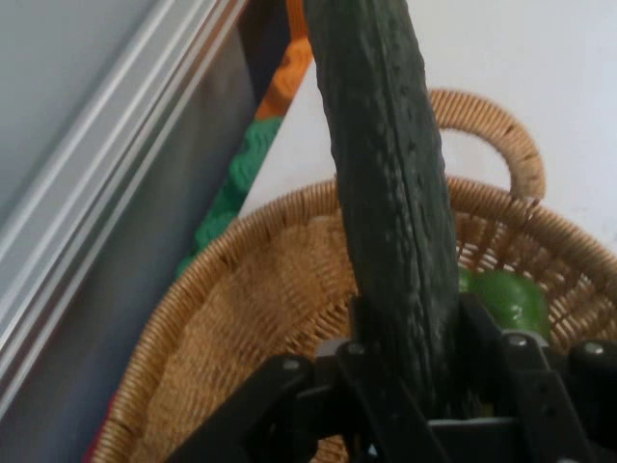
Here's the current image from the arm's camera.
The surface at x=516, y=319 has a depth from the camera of 25 cm.
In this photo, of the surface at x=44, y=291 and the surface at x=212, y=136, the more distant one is the surface at x=212, y=136.
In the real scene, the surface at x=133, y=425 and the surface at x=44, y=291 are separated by 15 cm, point to point.
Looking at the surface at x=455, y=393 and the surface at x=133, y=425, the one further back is the surface at x=133, y=425.
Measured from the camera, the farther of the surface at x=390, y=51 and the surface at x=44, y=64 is the surface at x=44, y=64.
